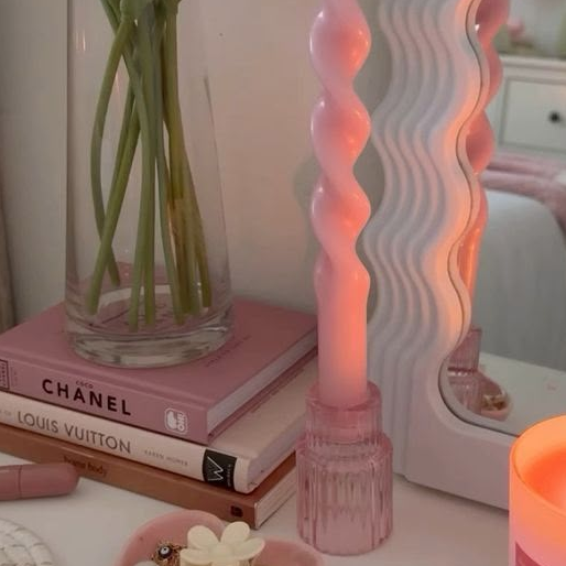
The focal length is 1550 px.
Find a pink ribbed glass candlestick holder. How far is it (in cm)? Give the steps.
Pixel: (344, 477)
Edge pixels: (344, 553), (370, 383)
Apparent size = sqrt((370 - 344)**2 + (553 - 383)**2) = 172 px
Real size ~ 7.2 cm
Distance = focal length * real size / apparent size = 1550 * 7.2 / 172 = 64.9 cm
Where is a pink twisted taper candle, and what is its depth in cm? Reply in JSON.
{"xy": [341, 154], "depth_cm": 62.1}
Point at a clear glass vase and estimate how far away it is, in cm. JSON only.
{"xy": [141, 169], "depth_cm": 71.0}
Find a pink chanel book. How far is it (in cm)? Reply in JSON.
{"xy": [151, 389], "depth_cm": 69.8}
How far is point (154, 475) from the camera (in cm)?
69.1
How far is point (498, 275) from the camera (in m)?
0.696
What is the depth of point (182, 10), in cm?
71.0
